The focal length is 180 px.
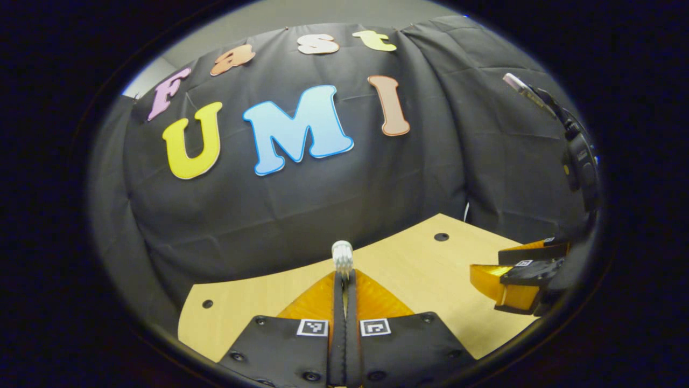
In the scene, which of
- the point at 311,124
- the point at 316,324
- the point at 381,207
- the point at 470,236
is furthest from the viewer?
the point at 381,207

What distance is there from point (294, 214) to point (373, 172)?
405 mm

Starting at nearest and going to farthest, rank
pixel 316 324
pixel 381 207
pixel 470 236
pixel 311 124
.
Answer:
pixel 316 324, pixel 470 236, pixel 311 124, pixel 381 207

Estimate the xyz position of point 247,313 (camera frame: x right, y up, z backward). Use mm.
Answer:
(-319, -433, -369)

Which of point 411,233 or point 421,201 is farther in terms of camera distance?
point 421,201

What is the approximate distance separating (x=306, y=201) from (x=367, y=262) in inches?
14.65

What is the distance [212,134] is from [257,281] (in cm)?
74.0

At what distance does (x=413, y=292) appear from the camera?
1.250 feet

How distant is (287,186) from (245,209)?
0.717ft

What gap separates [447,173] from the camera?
0.84m

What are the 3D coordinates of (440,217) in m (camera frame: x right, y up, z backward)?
(0.482, -0.118, -0.766)

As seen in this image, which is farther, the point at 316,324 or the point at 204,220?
the point at 204,220

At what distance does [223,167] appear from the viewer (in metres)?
0.60

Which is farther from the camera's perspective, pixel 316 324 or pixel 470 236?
pixel 470 236

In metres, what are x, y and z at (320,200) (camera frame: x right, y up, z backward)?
(-0.104, -0.016, -0.720)

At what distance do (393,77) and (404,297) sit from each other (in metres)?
1.10

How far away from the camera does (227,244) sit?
2.079 feet

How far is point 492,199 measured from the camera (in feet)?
2.16

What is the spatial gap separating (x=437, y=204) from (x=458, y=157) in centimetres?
35.3

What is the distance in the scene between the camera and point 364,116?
27.96 inches

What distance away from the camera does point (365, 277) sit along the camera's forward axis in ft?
0.41

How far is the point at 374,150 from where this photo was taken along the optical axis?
2.464 feet

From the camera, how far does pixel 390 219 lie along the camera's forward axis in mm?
823
